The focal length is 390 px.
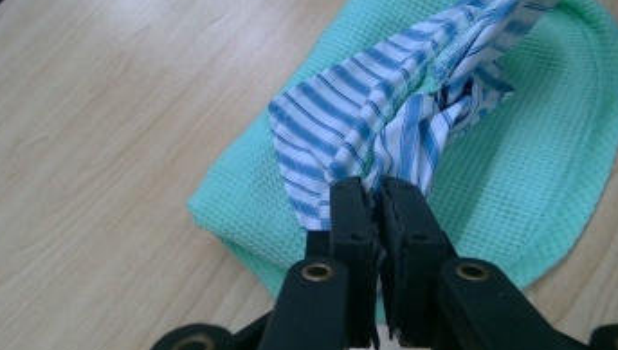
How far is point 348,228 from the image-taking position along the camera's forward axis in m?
0.081

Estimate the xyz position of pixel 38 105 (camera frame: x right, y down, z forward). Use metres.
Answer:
(-0.179, -0.046, 0.268)

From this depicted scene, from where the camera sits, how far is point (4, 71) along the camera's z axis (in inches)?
11.91

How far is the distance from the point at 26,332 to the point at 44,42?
0.730 feet

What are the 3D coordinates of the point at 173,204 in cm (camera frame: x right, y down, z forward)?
(-6.6, 1.5, 19.4)

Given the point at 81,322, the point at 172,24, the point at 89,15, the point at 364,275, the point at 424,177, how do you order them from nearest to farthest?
1. the point at 364,275
2. the point at 424,177
3. the point at 81,322
4. the point at 172,24
5. the point at 89,15

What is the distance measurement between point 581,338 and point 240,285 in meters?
0.124

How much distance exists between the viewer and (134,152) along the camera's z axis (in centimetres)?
22.0

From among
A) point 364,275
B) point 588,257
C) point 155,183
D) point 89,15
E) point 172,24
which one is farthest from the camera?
point 89,15

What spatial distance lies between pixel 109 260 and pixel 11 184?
0.099 m

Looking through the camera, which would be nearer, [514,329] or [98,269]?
[514,329]

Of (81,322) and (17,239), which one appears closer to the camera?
(81,322)

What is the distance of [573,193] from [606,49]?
6.9 centimetres

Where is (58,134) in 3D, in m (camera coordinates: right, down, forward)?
(-0.154, -0.025, 0.247)

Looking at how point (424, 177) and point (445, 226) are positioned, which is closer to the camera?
point (424, 177)

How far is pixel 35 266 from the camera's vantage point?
0.201 m

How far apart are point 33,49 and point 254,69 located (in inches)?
7.84

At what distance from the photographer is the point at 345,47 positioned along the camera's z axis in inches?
6.73

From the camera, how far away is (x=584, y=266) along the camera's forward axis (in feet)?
0.423

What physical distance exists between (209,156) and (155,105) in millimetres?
59

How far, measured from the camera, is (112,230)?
19.8 centimetres

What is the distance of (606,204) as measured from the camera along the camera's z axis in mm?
136

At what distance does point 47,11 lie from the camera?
32.7 centimetres
